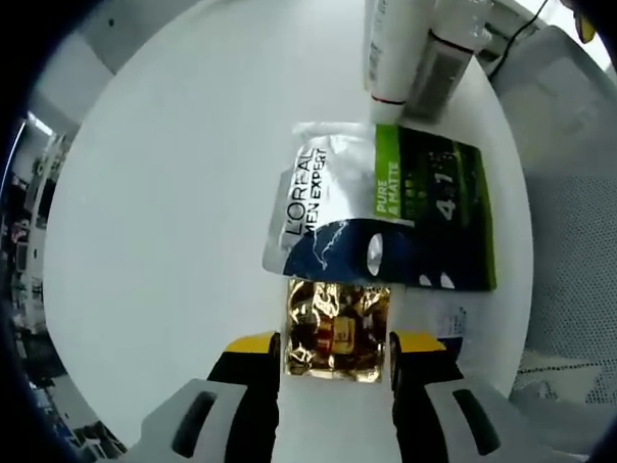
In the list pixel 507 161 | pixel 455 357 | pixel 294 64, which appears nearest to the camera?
pixel 455 357

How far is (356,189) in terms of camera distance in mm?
135

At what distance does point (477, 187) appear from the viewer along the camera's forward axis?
0.124 meters

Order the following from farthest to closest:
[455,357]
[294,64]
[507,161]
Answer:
[294,64]
[507,161]
[455,357]

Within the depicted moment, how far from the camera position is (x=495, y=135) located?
13.2 cm

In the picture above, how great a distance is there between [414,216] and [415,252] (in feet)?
0.077

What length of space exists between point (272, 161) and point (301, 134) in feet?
0.103

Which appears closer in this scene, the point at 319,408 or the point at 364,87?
the point at 319,408

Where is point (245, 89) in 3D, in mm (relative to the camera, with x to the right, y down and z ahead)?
(-68, -146, 181)

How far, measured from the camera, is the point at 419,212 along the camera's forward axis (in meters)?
0.125

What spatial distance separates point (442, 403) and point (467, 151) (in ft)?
0.568

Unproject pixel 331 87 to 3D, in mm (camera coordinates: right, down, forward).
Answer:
(17, -131, 164)

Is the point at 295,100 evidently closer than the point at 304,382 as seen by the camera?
No

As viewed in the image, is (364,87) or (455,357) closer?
(455,357)

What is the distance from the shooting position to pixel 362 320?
0.118 metres

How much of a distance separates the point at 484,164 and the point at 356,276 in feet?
0.471

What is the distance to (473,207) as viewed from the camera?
4.77 inches

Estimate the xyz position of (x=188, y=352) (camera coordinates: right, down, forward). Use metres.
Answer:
(-0.099, 0.093, 0.134)

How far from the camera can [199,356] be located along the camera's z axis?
5.18 inches

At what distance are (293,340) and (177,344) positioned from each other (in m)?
0.104

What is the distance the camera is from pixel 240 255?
0.467ft

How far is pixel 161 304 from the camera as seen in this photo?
0.146m

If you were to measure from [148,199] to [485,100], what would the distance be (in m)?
0.365
